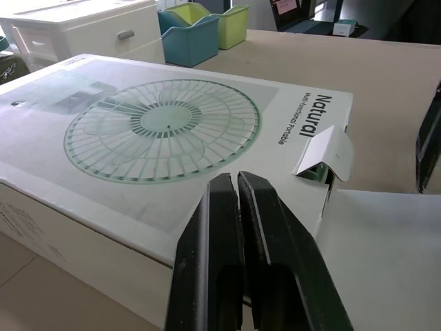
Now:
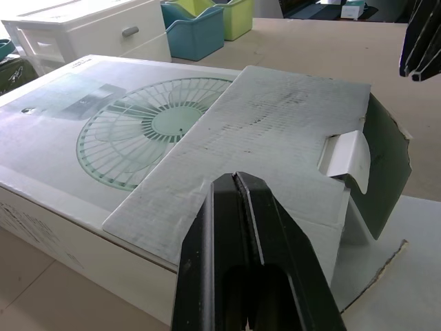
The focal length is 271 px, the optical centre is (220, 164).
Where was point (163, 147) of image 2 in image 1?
[150, 142]
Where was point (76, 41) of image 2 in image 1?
[71, 40]
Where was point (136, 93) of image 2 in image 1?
[126, 91]
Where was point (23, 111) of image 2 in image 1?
[12, 104]
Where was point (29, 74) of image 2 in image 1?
[22, 72]
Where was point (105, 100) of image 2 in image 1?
[96, 96]
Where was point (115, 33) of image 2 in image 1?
[110, 36]
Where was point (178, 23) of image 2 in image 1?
[174, 29]
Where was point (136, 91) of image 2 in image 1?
[127, 89]
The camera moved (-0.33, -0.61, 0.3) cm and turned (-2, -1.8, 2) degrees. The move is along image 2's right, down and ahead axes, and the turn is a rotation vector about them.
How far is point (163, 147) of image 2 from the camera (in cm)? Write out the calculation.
Match in image 1: (150, 142)
Lens distortion: small
Without the rotation = (150, 142) rotated by (2, 1.8, -2) degrees = (158, 135)
Disparity in y = 135 - 147 = -12 px
Pixels from centre = 135 - 164 = -29 px
Depth = (focal length · move down - pixels from centre · move ahead) / disparity = (271 · (-0.61) - (-29) · 0.3) / (-12) = (-165.31 - (-8.7)) / (-12) = -156.61 / (-12) = 13.1 cm
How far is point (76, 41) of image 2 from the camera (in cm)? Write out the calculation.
Match in image 1: (71, 40)
Lens distortion: small
Without the rotation = (71, 40) rotated by (2, 1.8, -2) degrees = (75, 36)
Disparity in y = 36 - 41 = -5 px, too small to triangulate
Estimated depth ≈ 30.8 cm
